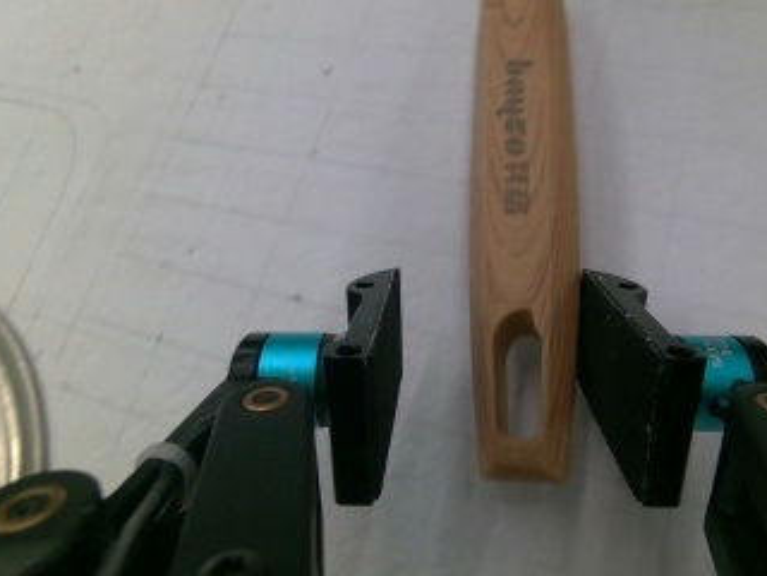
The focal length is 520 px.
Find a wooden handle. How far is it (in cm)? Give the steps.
Location: (523, 212)
Edges: (470, 240), (576, 240)
Apparent size = 576 - 470 = 106 px
True size ≈ 1.9 cm
Distance from the camera = focal length × true size / apparent size = 520 × 1.9 / 106 = 9.3 cm
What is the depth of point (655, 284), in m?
0.114
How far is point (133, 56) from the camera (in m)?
0.177
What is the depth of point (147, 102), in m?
0.168
